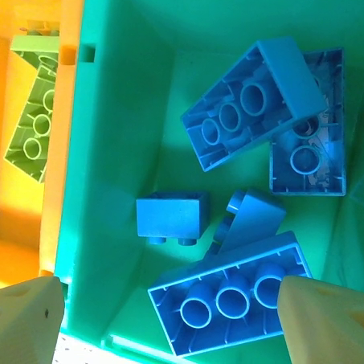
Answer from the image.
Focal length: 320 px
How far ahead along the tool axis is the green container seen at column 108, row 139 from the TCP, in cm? About 4.8 centimetres along the axis.
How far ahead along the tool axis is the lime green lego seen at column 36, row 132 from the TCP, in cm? About 11.2 centimetres along the axis.
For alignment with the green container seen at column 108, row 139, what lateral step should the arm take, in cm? Best guess: 2.4 centimetres left.
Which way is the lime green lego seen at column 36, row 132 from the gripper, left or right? Left.
